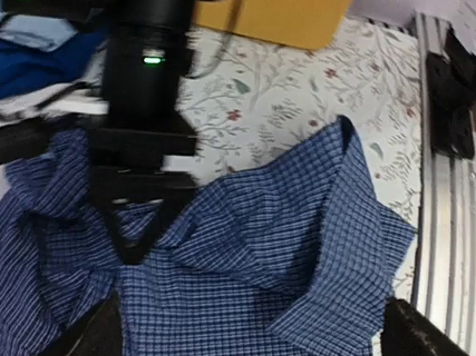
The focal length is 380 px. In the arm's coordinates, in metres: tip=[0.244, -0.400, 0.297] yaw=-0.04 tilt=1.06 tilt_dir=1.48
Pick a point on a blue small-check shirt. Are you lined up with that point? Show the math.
Blue small-check shirt: pixel (255, 302)
Where the gripper would land if lowered vertically: (225, 350)
Error right in the picture: about 0.029 m
Error up in the picture: about 0.051 m
Picture right, in the arm's axes = (cos(yaw), sin(yaw)) = (cos(-0.04), sin(-0.04)) = (0.999, -0.040)
Picture up, in the arm's axes = (-sin(yaw), cos(yaw)) = (0.040, 0.999)
Move = error right * picture right + error up * picture up = 0.029 * (0.999, -0.040) + 0.051 * (0.040, 0.999) = (0.031, 0.050) m
New position = tip + move = (0.244, -0.400) + (0.031, 0.050) = (0.275, -0.350) m
Length of the move = sqrt(0.031^2 + 0.050^2) = 0.059 m
Lined up (within 0.02 m)? 0.059 >= 0.02, so no
